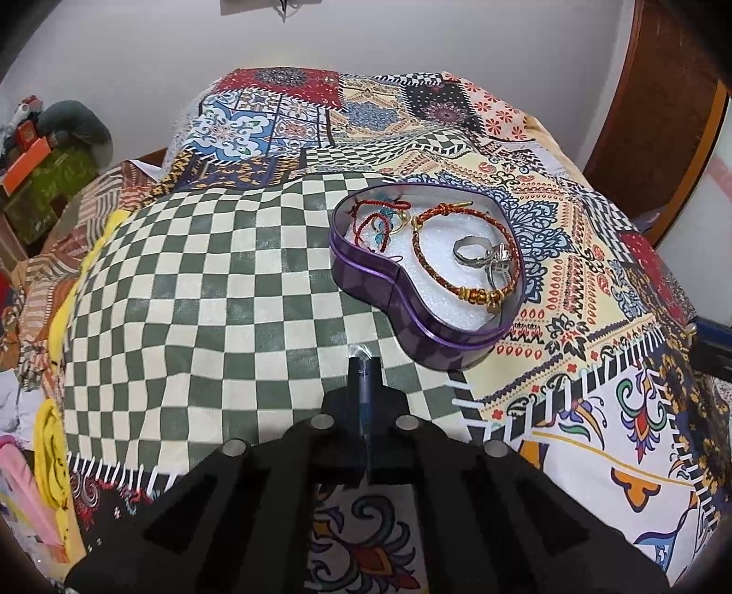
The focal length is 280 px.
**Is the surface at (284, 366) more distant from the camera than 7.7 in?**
No.

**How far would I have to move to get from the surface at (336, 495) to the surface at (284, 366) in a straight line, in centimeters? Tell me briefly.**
The surface at (336, 495) and the surface at (284, 366) sit about 6.2 cm from each other.

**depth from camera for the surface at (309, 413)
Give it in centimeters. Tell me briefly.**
Relative to the camera, the surface at (309, 413) sits at a depth of 11.2 cm.

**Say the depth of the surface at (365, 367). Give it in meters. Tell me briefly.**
The camera sees the surface at (365, 367) at a depth of 0.108 m.

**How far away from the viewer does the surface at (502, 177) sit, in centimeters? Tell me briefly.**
The surface at (502, 177) is at a depth of 23.0 cm.

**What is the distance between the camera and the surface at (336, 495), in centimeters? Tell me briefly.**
The camera sees the surface at (336, 495) at a depth of 9.0 cm.

